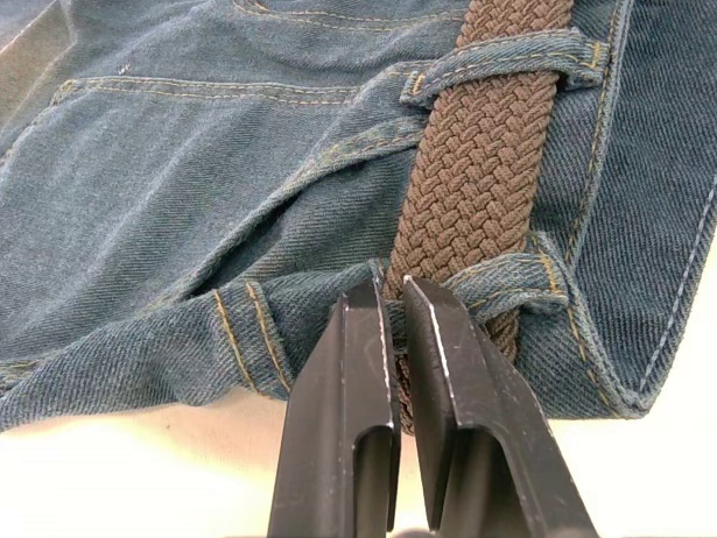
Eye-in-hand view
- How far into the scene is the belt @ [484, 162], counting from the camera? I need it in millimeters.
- ~99 millimeters
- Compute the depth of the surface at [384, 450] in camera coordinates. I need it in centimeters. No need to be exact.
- ~6 centimeters
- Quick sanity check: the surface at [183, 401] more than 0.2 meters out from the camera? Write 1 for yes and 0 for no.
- 0
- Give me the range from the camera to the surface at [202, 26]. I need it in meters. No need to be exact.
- ~0.16 meters
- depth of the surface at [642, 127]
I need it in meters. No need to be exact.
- ~0.11 meters
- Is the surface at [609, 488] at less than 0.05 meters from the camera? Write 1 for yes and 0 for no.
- 0
